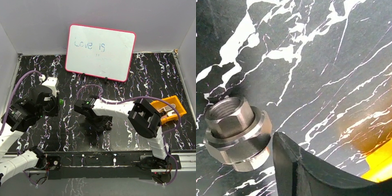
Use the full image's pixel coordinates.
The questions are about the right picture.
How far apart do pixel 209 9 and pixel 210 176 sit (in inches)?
6.62

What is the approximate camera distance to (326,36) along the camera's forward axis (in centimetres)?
15.1

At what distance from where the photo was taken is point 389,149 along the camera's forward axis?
344 mm

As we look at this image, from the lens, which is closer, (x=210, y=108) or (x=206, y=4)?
(x=206, y=4)

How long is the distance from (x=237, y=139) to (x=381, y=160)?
0.263 m

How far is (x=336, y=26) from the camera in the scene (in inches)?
5.82

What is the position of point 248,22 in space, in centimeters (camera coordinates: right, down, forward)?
(-2.2, -3.7, 11.7)

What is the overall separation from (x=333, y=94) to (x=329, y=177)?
129 millimetres

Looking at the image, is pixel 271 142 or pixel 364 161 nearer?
pixel 271 142

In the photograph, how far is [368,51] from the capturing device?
18.1cm

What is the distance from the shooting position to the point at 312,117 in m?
0.217

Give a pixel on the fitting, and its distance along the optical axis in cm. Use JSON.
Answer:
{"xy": [235, 131], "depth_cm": 13.2}

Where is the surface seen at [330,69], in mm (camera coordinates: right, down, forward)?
(24, -20, 177)

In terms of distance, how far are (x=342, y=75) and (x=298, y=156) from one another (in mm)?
102

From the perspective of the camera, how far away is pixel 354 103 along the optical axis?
23.2 centimetres

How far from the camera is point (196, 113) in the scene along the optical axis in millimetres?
146

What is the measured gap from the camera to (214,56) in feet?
0.399

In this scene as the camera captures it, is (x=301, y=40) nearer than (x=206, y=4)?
No
